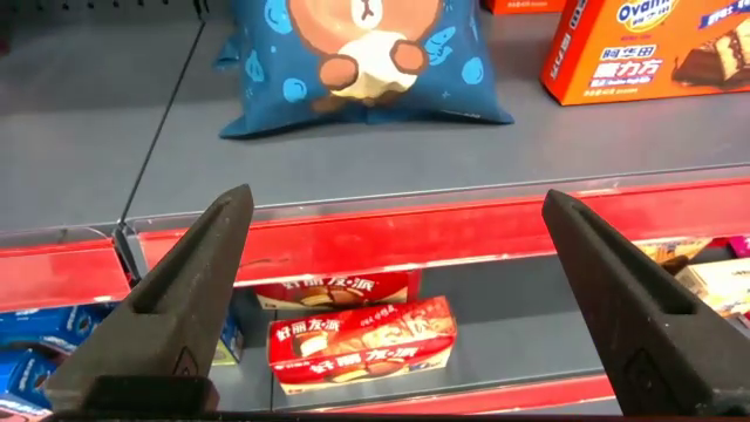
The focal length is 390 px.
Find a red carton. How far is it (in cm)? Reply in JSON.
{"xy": [356, 340], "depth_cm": 47.2}
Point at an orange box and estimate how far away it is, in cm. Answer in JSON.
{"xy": [650, 47], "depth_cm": 26.0}
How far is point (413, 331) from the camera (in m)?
0.48
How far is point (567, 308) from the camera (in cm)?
59.1
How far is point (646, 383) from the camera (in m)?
0.08
